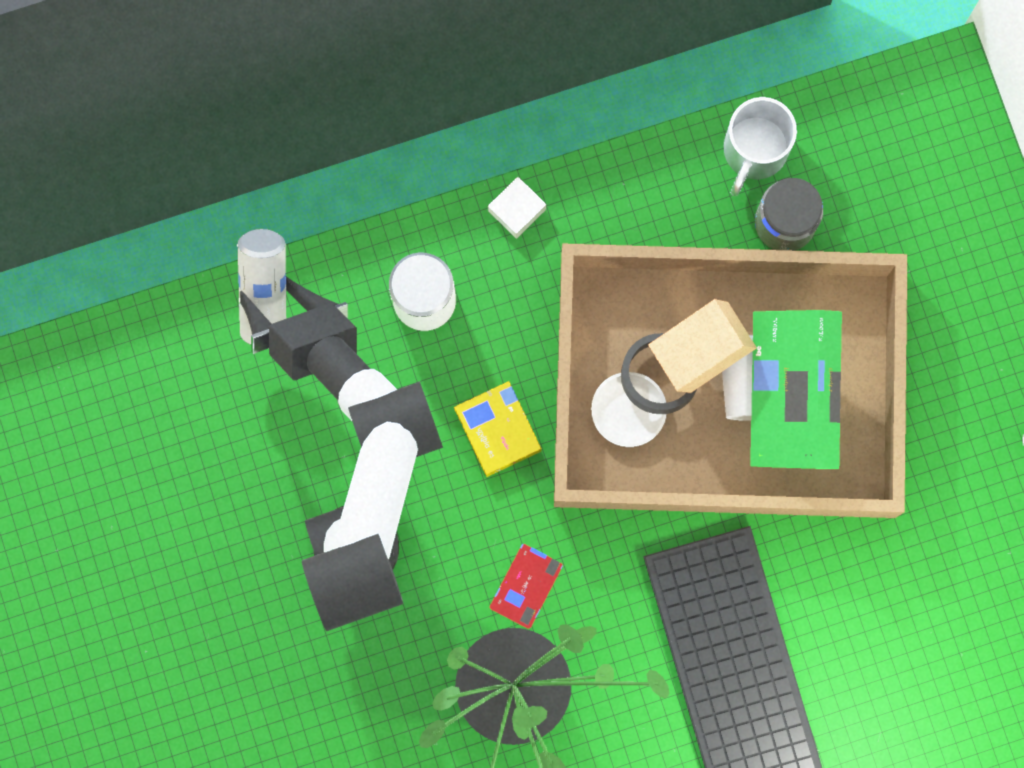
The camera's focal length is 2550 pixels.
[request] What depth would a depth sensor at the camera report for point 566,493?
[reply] 292 cm from the camera.
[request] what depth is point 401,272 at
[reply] 292 cm, roughly.
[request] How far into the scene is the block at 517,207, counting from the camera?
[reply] That's 301 cm.
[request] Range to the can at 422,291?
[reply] About 291 cm.
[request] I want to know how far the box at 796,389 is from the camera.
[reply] Estimated at 288 cm.
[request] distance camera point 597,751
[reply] It's about 295 cm away.
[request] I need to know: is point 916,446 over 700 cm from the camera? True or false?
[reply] false
